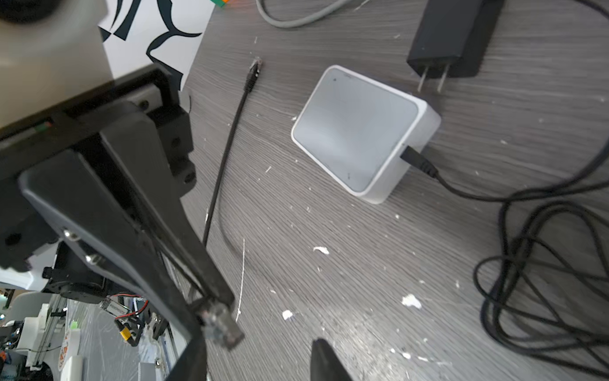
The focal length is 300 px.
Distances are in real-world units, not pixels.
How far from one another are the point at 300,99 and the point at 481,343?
237mm

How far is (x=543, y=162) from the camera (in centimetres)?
16.8

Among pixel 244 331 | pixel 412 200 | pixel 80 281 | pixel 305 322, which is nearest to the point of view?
pixel 412 200

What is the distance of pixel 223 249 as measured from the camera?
34.3 cm

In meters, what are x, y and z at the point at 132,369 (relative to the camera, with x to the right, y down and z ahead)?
(-0.265, 0.258, 0.426)

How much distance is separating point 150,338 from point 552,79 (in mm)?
473

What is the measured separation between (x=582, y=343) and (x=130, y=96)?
8.30 inches

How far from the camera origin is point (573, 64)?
6.69 inches

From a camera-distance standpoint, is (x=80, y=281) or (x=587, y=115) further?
(x=80, y=281)

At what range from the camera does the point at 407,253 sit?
201 mm

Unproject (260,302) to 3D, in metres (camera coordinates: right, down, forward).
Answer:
(-0.044, 0.099, 0.279)

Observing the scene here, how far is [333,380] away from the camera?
77mm

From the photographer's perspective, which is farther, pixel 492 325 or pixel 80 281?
pixel 80 281

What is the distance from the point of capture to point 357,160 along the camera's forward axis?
21.5 cm

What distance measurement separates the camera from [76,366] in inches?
23.18

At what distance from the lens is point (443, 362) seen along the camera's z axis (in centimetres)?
17.3

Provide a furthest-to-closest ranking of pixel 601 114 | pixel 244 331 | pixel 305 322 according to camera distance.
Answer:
pixel 244 331, pixel 305 322, pixel 601 114

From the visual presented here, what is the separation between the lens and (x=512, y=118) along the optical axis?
0.595 ft

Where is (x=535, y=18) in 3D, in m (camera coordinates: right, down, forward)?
(0.126, -0.090, 0.186)

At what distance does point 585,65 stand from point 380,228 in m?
0.127

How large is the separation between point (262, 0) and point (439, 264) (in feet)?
1.373

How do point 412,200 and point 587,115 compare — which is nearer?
point 587,115

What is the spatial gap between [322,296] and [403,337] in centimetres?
6.4
